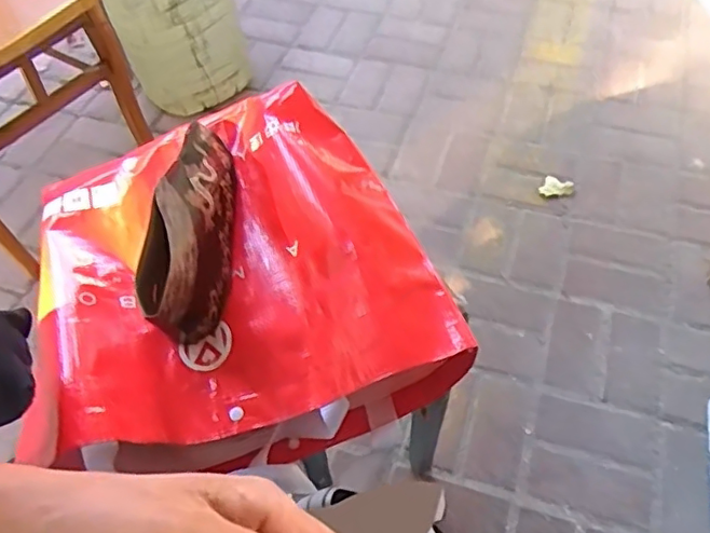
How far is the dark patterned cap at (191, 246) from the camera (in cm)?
58.6
